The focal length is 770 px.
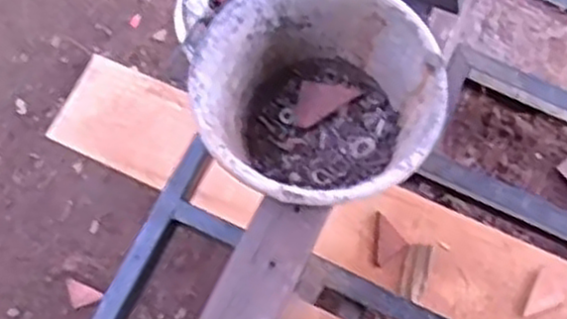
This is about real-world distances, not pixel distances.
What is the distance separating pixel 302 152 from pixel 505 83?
756 millimetres

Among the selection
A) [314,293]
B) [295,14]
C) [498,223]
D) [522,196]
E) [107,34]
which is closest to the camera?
[295,14]

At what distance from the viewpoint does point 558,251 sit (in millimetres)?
1520

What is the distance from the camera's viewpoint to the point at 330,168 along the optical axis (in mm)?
983

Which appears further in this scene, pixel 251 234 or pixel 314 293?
pixel 314 293

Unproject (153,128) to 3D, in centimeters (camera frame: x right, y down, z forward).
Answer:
(-23.8, -5.7, 142.7)

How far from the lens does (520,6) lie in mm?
1743

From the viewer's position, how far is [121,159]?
1411mm

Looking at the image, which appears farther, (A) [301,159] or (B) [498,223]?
(B) [498,223]

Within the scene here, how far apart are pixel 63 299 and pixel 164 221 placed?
28.31 inches

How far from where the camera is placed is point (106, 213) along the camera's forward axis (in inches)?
66.69

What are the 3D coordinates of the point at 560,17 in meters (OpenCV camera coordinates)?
(0.640, -0.329, 1.747)

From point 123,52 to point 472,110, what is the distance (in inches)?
31.47

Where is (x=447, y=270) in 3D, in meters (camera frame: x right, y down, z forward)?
(0.290, 0.197, 1.348)

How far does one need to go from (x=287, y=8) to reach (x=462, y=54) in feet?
2.527

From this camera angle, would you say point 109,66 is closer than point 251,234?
No

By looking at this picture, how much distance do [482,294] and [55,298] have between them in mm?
895

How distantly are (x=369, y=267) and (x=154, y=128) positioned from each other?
1.530ft

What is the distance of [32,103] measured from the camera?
68.19 inches

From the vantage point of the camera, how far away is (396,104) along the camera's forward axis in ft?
3.283

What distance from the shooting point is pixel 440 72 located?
33.68 inches

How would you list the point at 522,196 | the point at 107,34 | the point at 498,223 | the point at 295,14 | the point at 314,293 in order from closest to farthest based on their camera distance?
the point at 295,14 → the point at 314,293 → the point at 522,196 → the point at 498,223 → the point at 107,34

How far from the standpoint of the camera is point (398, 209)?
4.455 ft
